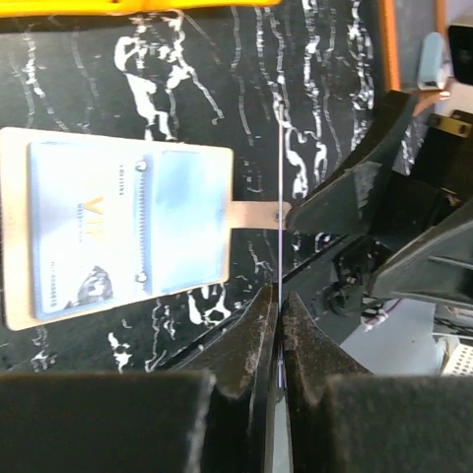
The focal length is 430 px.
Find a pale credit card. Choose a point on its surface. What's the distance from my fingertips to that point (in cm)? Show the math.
Where the fingertips would meet: at (278, 291), depth ≈ 14.9 cm
Pale credit card: at (77, 232), depth ≈ 23.7 cm
Forward = object depth - fingertip depth = 23.7 - 14.9 = 8.8 cm
Right of the fingertips ≈ -11.4 cm
Down from the fingertips ≈ -2.3 cm
Distance = √(forward² + right² + down²) = √(8.8² + (-11.4)² + (-2.3)²) = 14.6 cm
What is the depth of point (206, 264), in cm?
31.6
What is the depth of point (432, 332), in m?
0.822
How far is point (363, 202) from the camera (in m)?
0.285
